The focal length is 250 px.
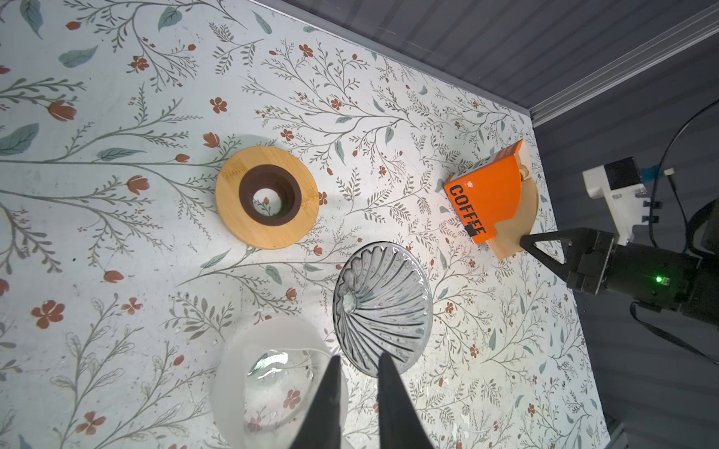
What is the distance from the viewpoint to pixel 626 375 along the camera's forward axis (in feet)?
1.85

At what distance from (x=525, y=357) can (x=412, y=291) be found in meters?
0.34

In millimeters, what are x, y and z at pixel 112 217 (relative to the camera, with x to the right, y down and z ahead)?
(-205, -6, 209)

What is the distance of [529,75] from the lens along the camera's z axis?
0.58 meters

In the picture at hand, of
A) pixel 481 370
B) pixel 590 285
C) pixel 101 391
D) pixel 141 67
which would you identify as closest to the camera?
pixel 101 391

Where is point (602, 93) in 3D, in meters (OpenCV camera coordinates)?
(0.579, -0.293, 0.599)

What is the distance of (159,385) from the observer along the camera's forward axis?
0.20 meters

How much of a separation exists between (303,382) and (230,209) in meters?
0.18

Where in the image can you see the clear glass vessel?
(272, 373)

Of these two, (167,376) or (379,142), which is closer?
(167,376)

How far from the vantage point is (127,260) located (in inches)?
8.19

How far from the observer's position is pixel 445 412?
33.6cm

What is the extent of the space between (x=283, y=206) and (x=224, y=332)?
12.6cm

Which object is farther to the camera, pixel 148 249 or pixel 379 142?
pixel 379 142

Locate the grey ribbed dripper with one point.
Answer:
(382, 307)

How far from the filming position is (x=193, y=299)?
0.23 m

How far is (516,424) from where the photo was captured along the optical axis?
0.40 m

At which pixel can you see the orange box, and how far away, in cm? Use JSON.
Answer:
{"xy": [485, 195], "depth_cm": 38.2}

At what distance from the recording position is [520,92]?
0.63 meters

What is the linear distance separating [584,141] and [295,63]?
710 mm
